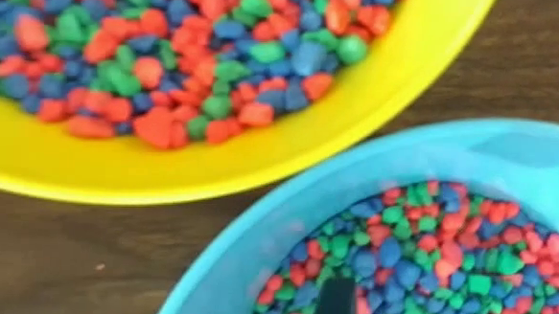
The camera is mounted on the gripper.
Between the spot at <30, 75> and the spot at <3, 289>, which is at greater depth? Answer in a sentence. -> Given the spot at <30, 75> and the spot at <3, 289>, the farther one from the lens is the spot at <3, 289>.
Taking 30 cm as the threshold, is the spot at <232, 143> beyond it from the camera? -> no
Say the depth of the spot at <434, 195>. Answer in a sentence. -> The distance between the lens and the spot at <434, 195> is 20.8 cm.
